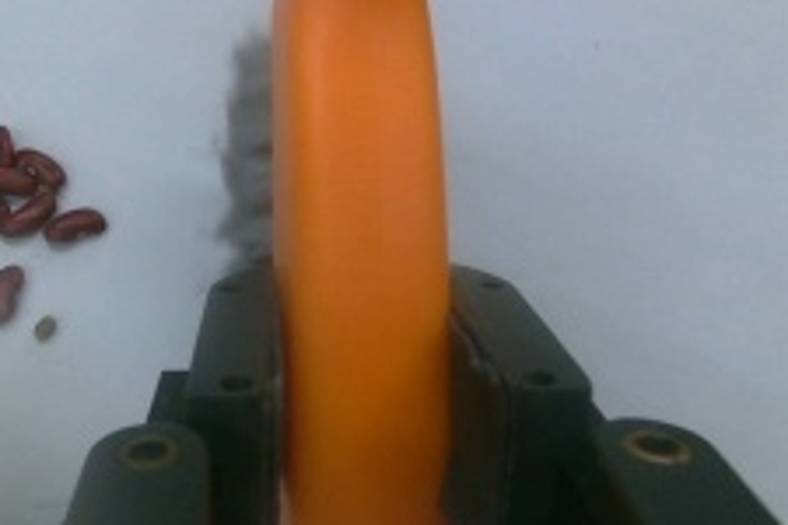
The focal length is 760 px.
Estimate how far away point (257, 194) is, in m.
0.21
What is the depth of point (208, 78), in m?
0.23
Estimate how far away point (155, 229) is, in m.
0.20
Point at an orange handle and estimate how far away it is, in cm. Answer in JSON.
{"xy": [362, 208], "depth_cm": 8.9}
